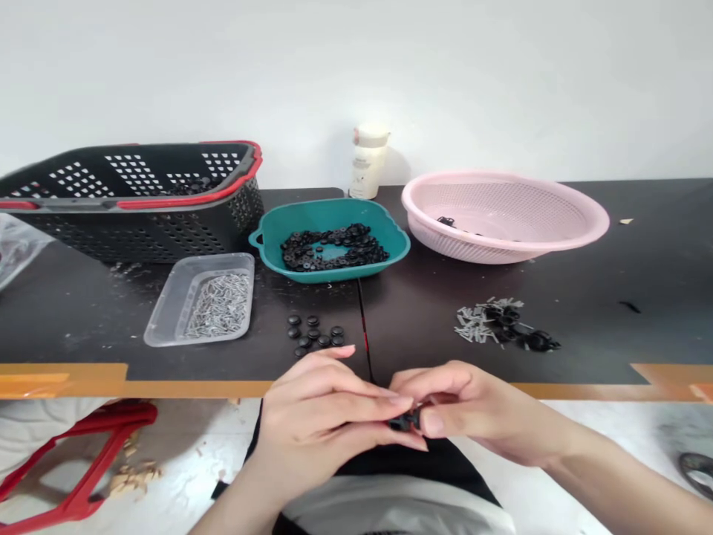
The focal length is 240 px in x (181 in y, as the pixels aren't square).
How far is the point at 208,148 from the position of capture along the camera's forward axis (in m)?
0.383

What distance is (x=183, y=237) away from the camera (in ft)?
1.030

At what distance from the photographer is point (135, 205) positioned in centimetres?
23.8

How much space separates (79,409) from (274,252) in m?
0.635

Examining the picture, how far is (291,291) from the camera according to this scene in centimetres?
36.0

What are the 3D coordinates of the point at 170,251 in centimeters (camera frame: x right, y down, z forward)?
(-30.6, -3.5, 34.7)

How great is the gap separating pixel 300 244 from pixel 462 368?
0.338 meters

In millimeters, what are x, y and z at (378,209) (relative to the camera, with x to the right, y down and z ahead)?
(34, -128, 406)

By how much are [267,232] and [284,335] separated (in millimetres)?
210

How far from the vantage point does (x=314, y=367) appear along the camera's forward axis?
15.9cm

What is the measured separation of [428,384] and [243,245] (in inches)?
13.56

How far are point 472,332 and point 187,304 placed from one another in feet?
1.297

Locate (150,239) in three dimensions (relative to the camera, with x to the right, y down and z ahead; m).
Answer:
(-0.312, -0.056, 0.314)

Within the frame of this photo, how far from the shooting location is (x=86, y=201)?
0.225 m

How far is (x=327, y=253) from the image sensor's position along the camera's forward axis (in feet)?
1.386

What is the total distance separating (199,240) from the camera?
325mm

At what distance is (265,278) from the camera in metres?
0.377
